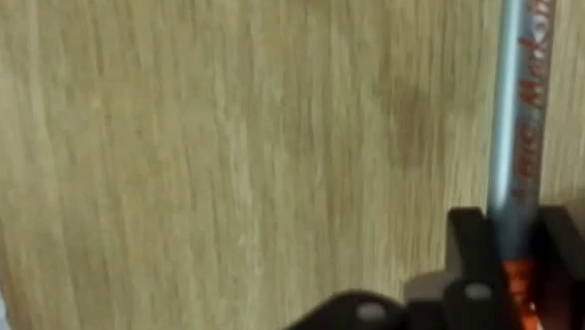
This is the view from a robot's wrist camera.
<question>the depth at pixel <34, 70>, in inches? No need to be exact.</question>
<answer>7 inches</answer>
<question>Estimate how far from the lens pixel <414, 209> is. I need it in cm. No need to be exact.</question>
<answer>19 centimetres</answer>
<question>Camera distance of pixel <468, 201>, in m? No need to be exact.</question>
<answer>0.19 metres</answer>
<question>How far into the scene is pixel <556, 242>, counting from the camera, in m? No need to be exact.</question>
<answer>0.14 metres</answer>
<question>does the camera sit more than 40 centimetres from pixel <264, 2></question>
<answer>no</answer>
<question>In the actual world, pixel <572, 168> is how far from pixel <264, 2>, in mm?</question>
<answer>89 millimetres</answer>
